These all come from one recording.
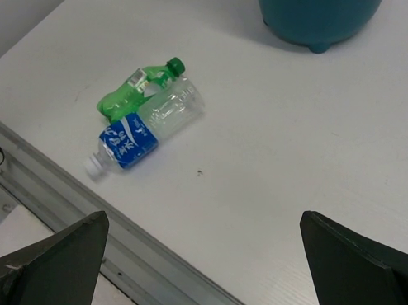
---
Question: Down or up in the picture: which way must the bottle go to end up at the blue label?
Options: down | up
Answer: down

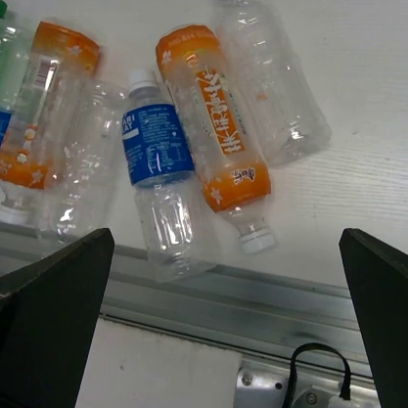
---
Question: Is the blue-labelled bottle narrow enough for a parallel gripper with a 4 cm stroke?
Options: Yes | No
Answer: No

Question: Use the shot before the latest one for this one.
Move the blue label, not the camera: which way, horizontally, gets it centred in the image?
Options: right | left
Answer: right

